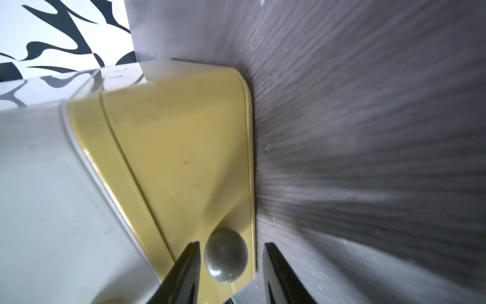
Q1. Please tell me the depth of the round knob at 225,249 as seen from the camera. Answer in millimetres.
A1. 100

